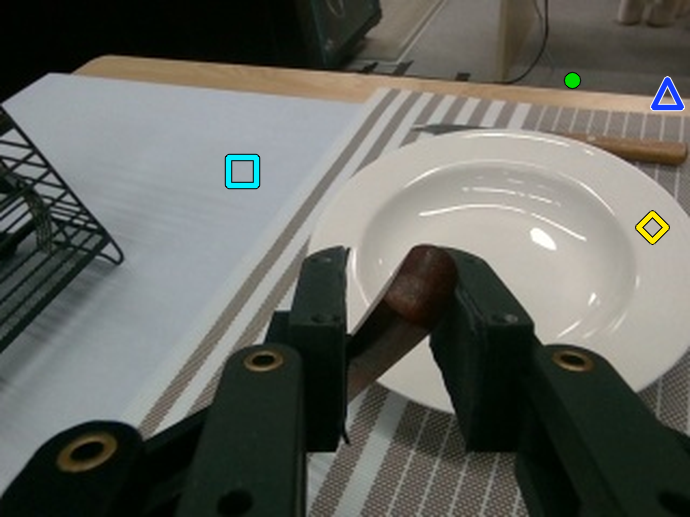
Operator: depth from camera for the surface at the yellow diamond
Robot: around 257 mm
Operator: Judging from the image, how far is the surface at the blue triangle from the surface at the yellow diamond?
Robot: around 1649 mm
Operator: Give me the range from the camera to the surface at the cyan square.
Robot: around 413 mm
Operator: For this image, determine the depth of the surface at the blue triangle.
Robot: around 1530 mm
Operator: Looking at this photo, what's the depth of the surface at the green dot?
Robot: around 1663 mm
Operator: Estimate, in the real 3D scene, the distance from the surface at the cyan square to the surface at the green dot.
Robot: around 1644 mm
